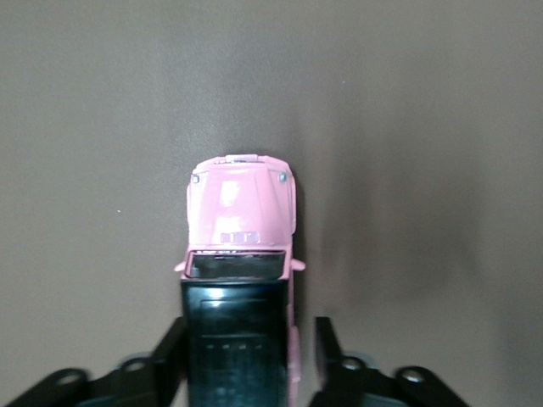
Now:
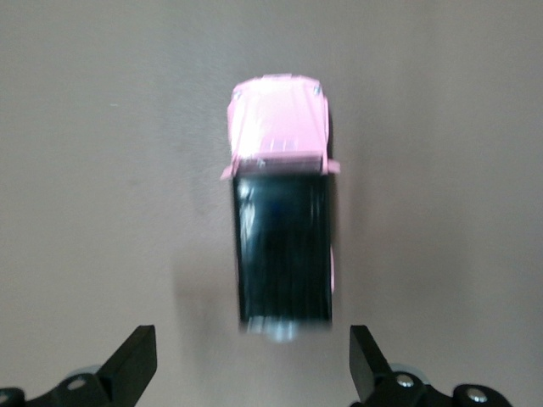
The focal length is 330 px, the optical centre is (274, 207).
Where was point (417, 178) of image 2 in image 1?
out of view
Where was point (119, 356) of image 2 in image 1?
on the gripper
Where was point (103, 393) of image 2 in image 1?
on the gripper
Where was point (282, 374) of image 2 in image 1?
out of view
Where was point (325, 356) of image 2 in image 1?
out of view
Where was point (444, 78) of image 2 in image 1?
out of view
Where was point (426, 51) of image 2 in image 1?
out of view
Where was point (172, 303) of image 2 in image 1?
out of view
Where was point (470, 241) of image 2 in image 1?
out of view
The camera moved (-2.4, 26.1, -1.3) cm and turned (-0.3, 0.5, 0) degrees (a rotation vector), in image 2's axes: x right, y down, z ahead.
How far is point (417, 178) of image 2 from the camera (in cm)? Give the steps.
In image 1: out of view, so can't triangulate
Estimated depth: about 20.4 cm
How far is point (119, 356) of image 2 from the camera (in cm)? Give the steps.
In image 1: it moves with the camera, so can't triangulate
Estimated depth: about 12.2 cm
